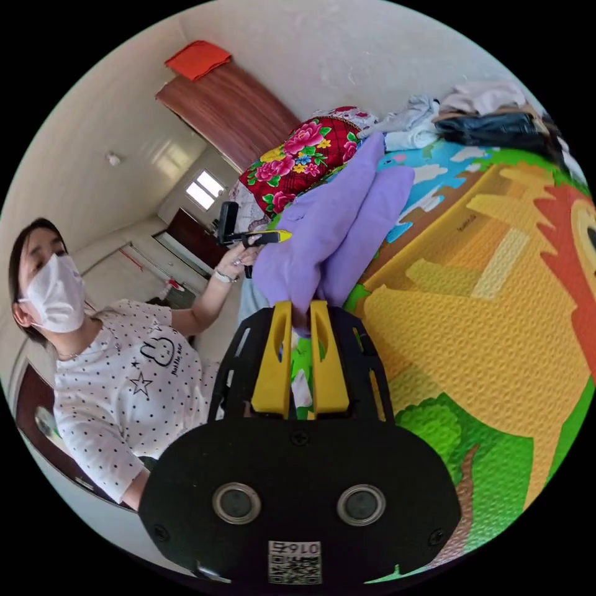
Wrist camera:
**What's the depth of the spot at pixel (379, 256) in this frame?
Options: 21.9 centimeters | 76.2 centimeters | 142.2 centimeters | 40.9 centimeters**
21.9 centimeters

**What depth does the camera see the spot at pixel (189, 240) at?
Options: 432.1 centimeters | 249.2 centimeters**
432.1 centimeters

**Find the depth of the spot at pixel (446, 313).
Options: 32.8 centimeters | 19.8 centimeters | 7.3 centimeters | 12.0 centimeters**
12.0 centimeters

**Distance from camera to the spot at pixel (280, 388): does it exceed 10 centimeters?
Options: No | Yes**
No

